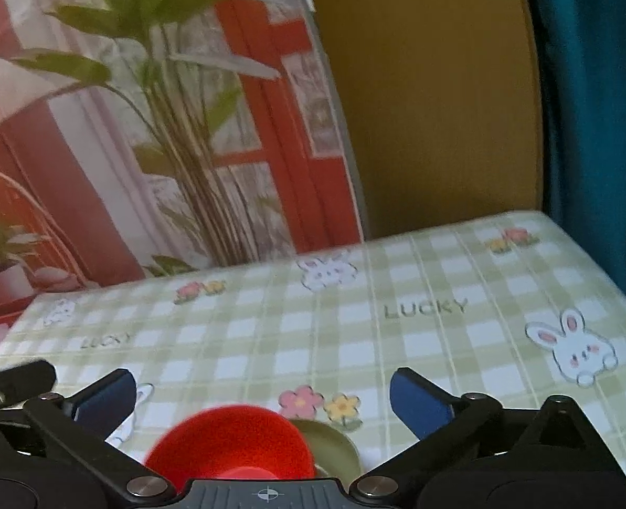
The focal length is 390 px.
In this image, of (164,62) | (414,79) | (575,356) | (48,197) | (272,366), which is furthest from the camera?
(48,197)

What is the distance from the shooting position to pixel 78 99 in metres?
0.475

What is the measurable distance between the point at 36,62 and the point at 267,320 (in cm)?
51.0

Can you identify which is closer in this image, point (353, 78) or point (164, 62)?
point (164, 62)

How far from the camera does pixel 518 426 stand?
7.8cm

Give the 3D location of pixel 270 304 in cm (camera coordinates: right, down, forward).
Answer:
(-5.3, 6.3, 49.3)

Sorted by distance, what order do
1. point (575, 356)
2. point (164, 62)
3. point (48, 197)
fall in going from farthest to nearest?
point (48, 197) → point (164, 62) → point (575, 356)

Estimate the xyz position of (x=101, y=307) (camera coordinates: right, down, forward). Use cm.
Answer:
(-34.5, 8.4, 57.8)

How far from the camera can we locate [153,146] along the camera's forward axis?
1.759 feet

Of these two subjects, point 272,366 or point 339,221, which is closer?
point 272,366

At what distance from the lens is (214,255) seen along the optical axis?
0.654 m

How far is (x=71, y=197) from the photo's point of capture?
0.572 m

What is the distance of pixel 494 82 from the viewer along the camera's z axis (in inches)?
19.21

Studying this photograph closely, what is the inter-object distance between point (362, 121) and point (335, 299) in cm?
26.6

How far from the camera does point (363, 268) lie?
520mm

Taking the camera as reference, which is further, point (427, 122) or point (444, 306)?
point (427, 122)

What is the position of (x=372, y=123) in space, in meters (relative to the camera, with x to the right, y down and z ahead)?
(0.090, -0.192, 0.556)

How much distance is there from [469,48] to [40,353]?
78.4 cm

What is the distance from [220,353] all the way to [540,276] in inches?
15.33

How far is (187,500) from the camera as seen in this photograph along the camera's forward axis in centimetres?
5.0

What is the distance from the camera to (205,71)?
0.477 m

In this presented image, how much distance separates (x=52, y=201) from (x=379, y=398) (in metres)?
0.602

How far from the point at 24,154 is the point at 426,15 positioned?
0.652 metres
